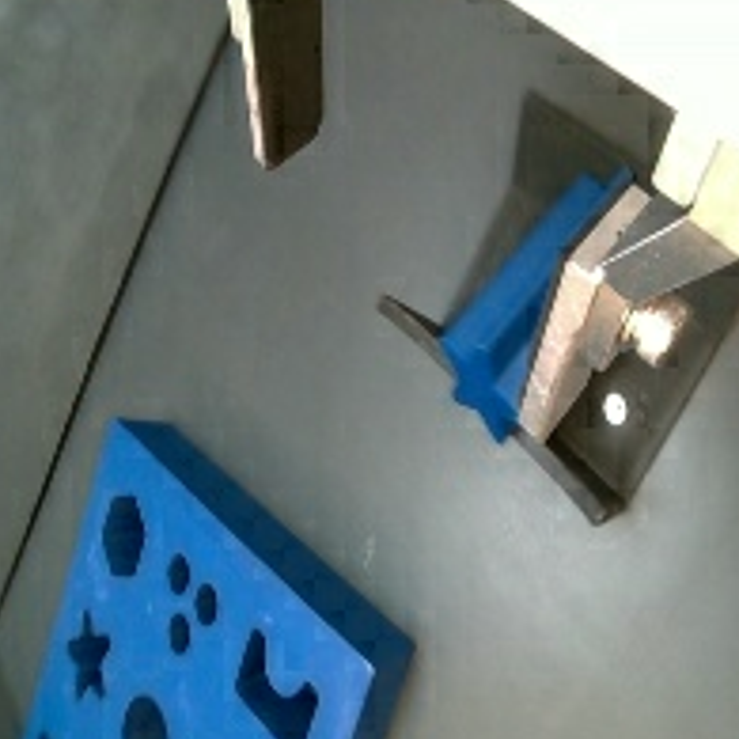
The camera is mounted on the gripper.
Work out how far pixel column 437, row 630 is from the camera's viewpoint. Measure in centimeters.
32.9 cm
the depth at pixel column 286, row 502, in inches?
15.3 in
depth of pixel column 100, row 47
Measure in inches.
16.9 in
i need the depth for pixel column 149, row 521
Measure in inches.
14.9 in
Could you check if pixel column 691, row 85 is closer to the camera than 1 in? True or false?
False
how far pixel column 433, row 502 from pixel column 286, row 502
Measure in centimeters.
10.4 cm
